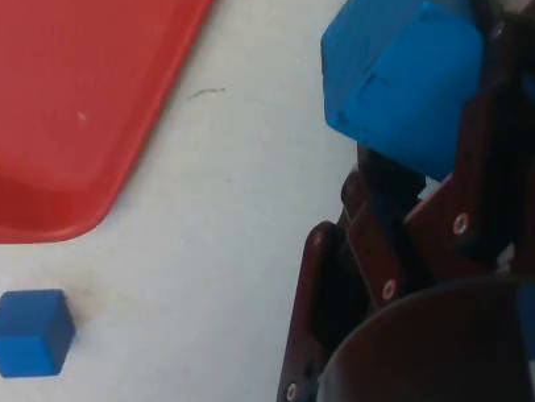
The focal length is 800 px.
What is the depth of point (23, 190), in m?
0.334
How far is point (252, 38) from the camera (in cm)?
29.9
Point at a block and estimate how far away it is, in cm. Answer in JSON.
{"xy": [30, 330], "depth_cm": 36.0}
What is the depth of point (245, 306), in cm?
38.7
